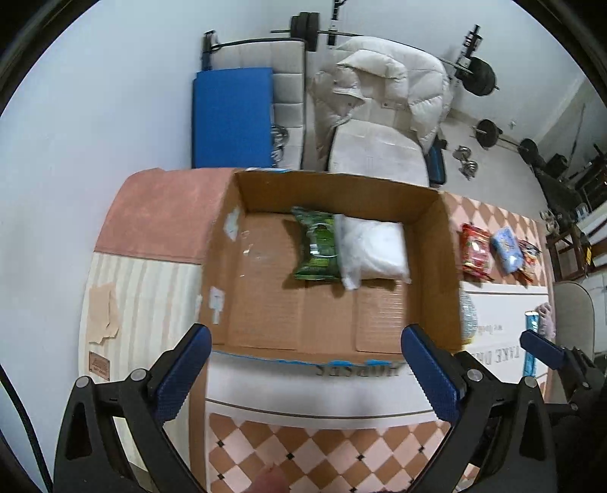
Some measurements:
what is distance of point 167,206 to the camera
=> 0.429 m
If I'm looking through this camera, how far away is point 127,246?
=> 0.396 m
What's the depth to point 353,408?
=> 0.317 m
